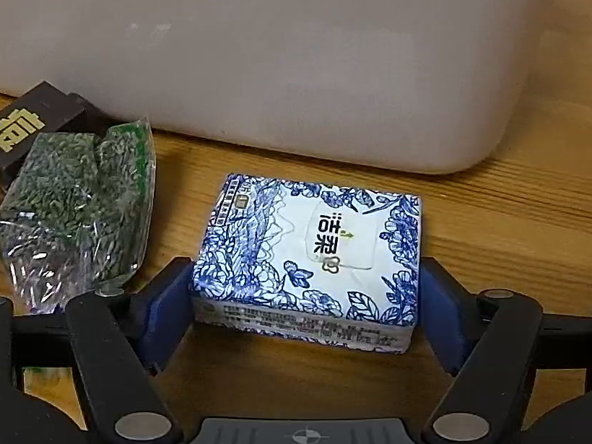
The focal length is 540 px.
will need to grip the blue-and-white patterned pack, how wide is it
[A] 0.104 meters [B] 0.194 meters [C] 0.055 meters [D] 0.030 meters
Answer: C
How far away from the viewer does the blue-and-white patterned pack sit?
[A] 0.132 meters [B] 0.226 meters [C] 0.077 meters
Answer: A
